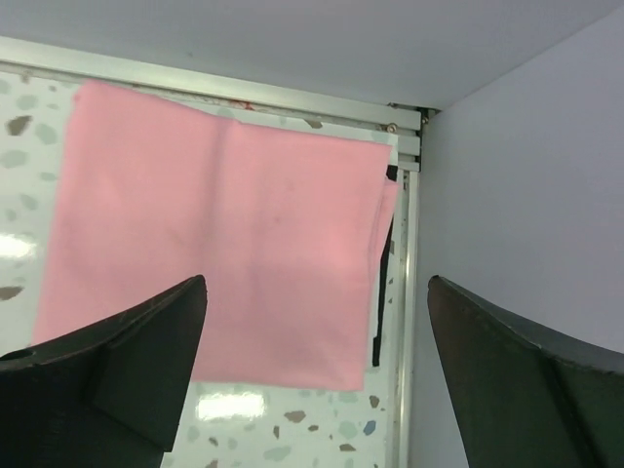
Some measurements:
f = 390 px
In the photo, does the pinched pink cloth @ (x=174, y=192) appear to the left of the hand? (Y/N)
Y
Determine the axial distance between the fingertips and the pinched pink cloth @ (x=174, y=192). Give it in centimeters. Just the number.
12.3
